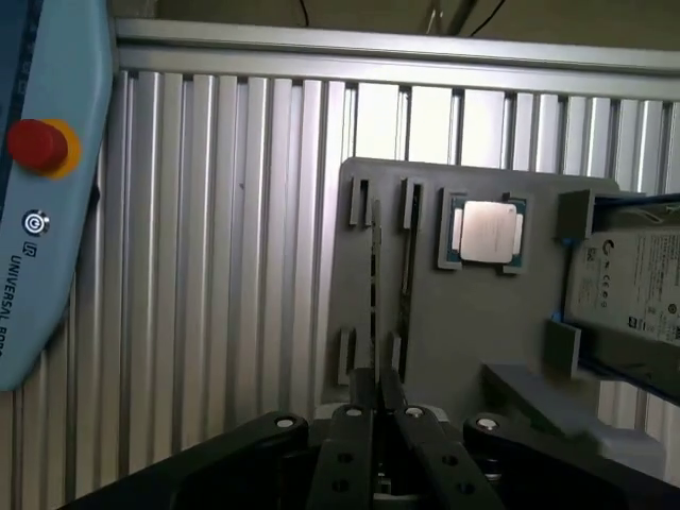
Estimate the camera's range to the grey fixture plate at pixel <477, 319>.
0.308 metres
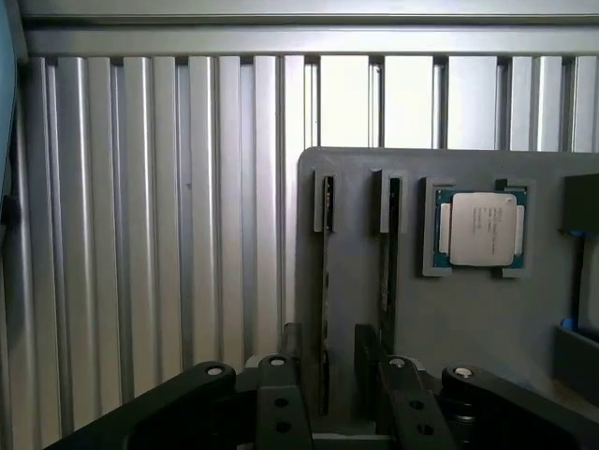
Estimate the camera's range to the grey holder at pixel <449, 320>.
0.228 metres
